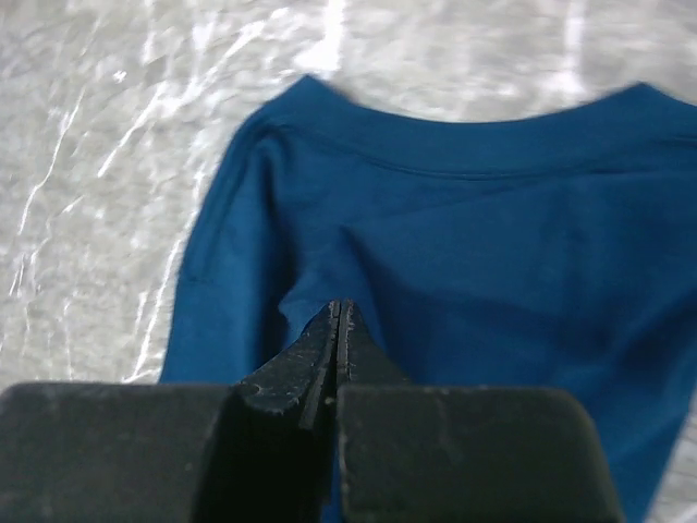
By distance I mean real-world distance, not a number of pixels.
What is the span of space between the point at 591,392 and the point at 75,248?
33.4 cm

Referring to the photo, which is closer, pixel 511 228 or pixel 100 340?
pixel 511 228

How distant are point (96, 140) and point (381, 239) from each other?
0.210 meters

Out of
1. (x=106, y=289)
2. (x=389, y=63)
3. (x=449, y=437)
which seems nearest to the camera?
(x=449, y=437)

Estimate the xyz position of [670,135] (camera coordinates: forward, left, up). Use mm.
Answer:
(160, -118, 47)

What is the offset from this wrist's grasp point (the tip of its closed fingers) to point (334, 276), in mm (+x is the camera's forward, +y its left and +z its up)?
(75, 6, 10)

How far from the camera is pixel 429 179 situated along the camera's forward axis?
0.201 meters

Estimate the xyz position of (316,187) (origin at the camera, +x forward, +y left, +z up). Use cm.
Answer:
(22.2, 2.1, 3.7)

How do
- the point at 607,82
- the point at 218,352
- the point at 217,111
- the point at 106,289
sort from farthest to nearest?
the point at 106,289 → the point at 218,352 → the point at 217,111 → the point at 607,82

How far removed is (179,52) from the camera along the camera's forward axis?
0.248m

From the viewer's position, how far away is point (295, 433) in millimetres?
48

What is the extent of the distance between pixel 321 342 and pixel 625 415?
147mm

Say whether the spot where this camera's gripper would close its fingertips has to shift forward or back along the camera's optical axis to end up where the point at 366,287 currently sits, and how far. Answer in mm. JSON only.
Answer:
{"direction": "forward", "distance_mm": 72}

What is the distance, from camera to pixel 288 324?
0.760 feet

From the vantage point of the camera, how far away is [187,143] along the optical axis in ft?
0.836

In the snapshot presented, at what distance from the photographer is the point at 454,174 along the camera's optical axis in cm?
19.7

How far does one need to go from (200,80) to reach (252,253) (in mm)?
109

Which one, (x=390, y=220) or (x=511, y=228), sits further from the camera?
(x=390, y=220)

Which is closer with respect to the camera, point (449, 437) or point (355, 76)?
point (449, 437)

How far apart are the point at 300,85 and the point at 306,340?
14.8 cm

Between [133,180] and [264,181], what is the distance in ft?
0.364

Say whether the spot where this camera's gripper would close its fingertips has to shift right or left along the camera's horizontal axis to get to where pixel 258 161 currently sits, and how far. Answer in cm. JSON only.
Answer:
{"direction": "left", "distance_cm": 4.6}

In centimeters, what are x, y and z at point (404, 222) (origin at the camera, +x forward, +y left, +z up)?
(21.0, -2.3, 1.8)

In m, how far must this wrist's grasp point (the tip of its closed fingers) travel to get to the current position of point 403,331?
0.078

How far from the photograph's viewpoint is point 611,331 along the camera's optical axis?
0.563 ft

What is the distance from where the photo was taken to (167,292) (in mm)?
279

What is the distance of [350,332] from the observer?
11.3cm
